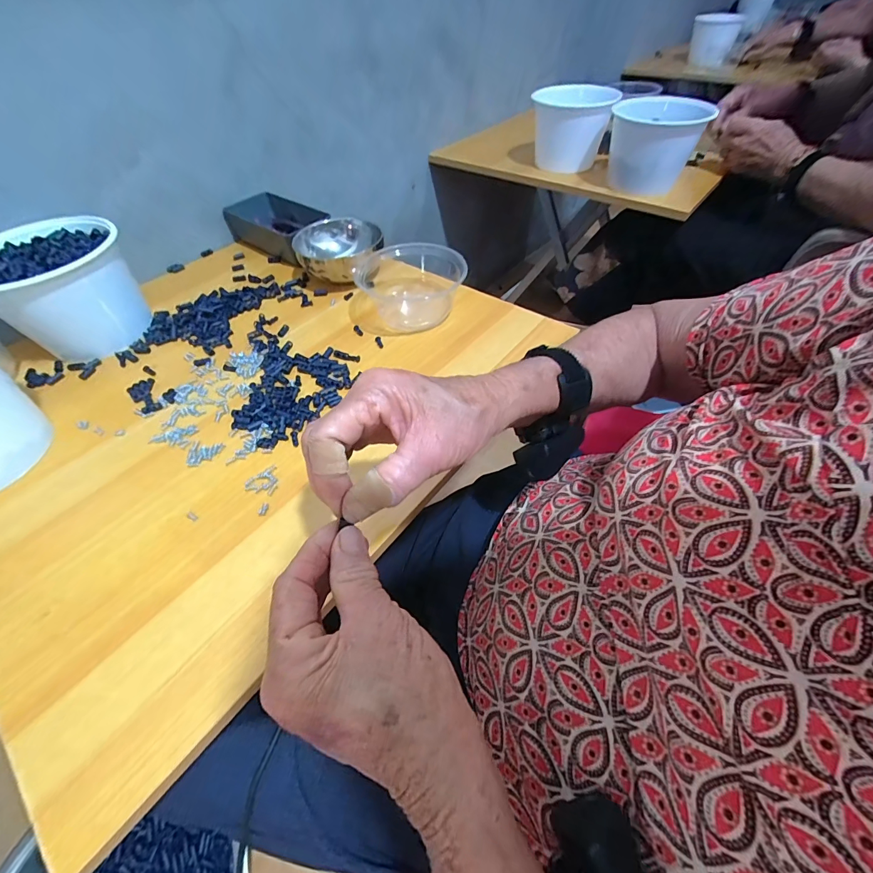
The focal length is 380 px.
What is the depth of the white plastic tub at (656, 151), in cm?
69.4
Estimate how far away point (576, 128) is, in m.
0.719
